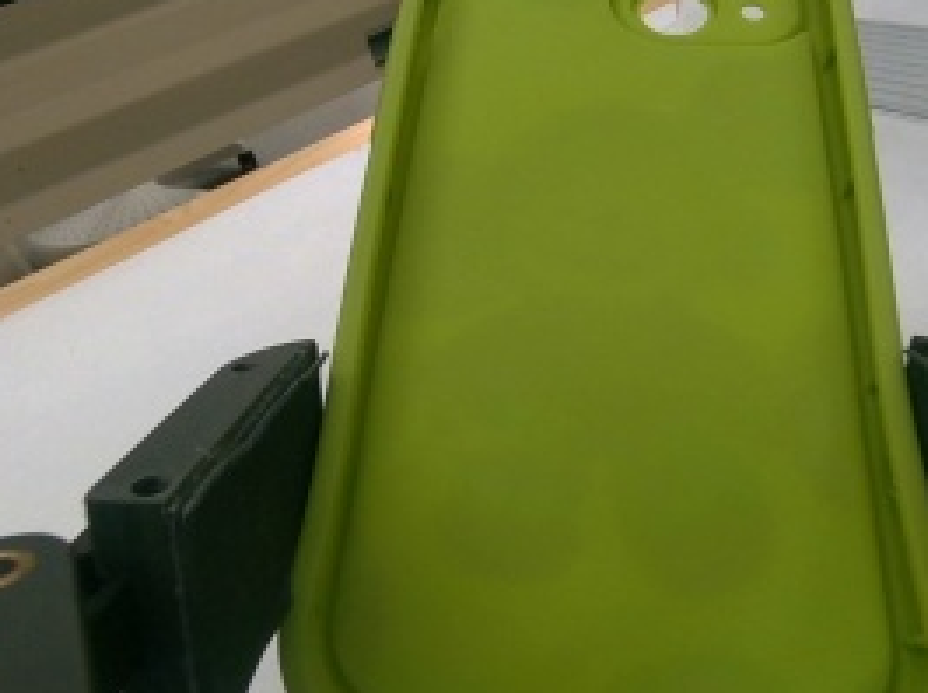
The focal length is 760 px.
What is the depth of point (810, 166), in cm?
10.8
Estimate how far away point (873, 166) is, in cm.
10.1
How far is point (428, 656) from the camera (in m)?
0.080
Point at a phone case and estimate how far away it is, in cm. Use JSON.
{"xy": [625, 572], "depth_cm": 8.4}
